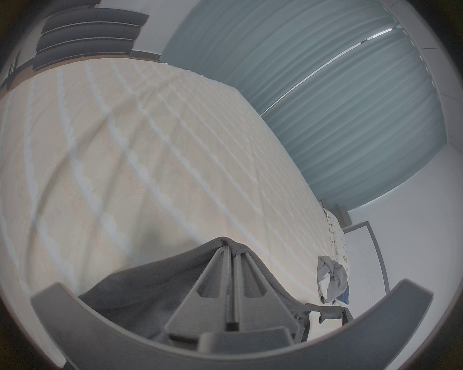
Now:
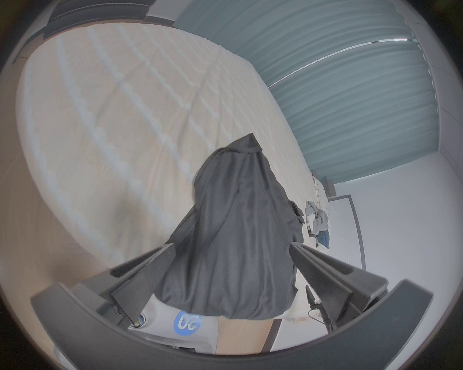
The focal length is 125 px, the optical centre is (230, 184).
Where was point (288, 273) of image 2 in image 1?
out of view
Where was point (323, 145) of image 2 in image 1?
[330, 171]
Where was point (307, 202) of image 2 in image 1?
[320, 259]
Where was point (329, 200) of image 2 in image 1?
[345, 232]
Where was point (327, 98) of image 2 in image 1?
[328, 116]
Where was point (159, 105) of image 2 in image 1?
out of view
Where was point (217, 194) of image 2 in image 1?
out of view
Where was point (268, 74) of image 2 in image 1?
[260, 99]
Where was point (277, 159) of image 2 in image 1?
[266, 227]
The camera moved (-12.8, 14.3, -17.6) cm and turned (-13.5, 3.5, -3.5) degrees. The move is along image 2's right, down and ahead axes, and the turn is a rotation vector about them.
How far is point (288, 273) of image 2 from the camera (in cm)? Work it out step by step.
Same point in image 1: out of view, so can't triangulate
Depth by eye: about 32.6 cm
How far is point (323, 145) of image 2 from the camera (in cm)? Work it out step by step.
Same point in image 1: (330, 171)
Lens distortion: too large to triangulate
Depth by eye: about 136.1 cm
